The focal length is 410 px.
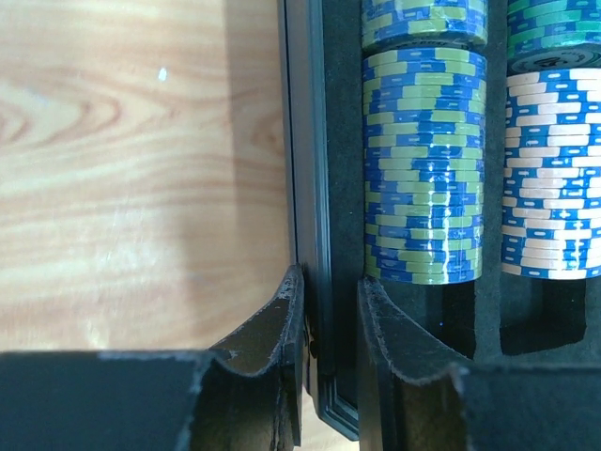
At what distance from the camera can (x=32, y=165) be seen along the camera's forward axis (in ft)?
0.489

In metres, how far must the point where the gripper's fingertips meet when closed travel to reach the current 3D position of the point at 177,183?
0.070

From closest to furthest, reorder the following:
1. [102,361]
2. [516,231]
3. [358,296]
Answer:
[102,361] < [358,296] < [516,231]

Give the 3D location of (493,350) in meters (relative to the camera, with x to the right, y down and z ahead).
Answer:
(0.070, 0.046, 0.142)

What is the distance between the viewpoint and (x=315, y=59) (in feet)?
0.383

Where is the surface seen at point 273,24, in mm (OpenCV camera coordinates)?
(-10, -79, 162)

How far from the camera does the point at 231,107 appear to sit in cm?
16.2

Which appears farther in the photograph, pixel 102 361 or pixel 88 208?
pixel 88 208

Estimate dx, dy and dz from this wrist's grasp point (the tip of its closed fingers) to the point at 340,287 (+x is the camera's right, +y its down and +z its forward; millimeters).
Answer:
(0, 0, -24)

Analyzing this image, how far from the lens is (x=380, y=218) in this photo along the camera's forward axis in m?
0.125

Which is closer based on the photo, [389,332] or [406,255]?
[389,332]

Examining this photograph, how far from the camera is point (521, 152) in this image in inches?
5.36

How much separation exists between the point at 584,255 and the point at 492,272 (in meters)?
0.032

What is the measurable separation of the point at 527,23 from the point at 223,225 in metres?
0.131

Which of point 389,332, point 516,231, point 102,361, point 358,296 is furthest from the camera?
point 516,231

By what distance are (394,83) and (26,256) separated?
0.139 m

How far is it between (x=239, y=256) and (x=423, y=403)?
5.17 inches

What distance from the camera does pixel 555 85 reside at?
0.421 feet

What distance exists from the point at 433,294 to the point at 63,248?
0.138 meters

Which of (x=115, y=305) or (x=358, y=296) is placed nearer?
(x=358, y=296)

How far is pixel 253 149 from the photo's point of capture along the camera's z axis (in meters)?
0.165

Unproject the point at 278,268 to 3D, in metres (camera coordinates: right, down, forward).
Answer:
(-0.009, 0.018, 0.173)

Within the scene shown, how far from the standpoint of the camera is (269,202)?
169 millimetres

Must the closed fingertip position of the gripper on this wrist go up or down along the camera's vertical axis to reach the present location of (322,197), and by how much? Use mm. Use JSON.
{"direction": "up", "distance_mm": 27}

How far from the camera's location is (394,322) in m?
0.092

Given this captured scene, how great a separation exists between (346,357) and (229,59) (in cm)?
11.8

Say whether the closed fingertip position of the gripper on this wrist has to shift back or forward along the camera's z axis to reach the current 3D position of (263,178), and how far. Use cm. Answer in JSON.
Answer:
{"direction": "forward", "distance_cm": 1.9}
